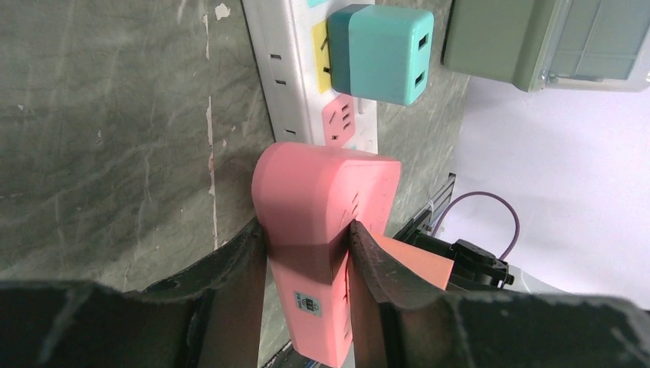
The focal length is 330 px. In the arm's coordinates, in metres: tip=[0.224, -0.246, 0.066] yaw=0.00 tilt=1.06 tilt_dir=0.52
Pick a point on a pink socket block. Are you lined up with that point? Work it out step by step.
Pink socket block: pixel (321, 185)
Where the gripper would land, going straight down: (222, 192)
Gap right in the image: about -0.021 m (measured parallel to the ground, though from here the point appears right of the landing spot)
Gap up in the image: about 0.032 m
Image right, in the arm's axes = (cos(yaw), sin(yaw)) = (cos(0.00), sin(0.00)) = (1.000, 0.000)
Image up, in the arm's axes = (-sin(yaw), cos(yaw)) = (0.000, 1.000)
Move = gap right * image right + gap up * image up = -0.021 * (1.000, 0.000) + 0.032 * (0.000, 1.000) = (-0.021, 0.032) m
Target = tip + move = (0.224, -0.246) + (-0.021, 0.032) = (0.203, -0.214) m
Length of the move = sqrt((-0.021)^2 + 0.032^2) = 0.038 m
Lined up (within 0.02 m)? 0.038 >= 0.02, so no
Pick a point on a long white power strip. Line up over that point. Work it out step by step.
Long white power strip: pixel (321, 118)
Where the gripper would land, going straight down: (222, 192)
Gap right in the image: about 0.047 m
Gap up in the image: about 0.035 m
Image right, in the arm's axes = (cos(yaw), sin(yaw)) = (cos(0.00), sin(0.00)) = (1.000, 0.000)
Image up, in the arm's axes = (-sin(yaw), cos(yaw)) = (0.000, 1.000)
Move = gap right * image right + gap up * image up = 0.047 * (1.000, 0.000) + 0.035 * (0.000, 1.000) = (0.047, 0.035) m
Target = tip + move = (0.224, -0.246) + (0.047, 0.035) = (0.271, -0.211) m
Length of the move = sqrt(0.047^2 + 0.035^2) = 0.059 m
Already lined up (within 0.02 m)? 0.059 >= 0.02, so no
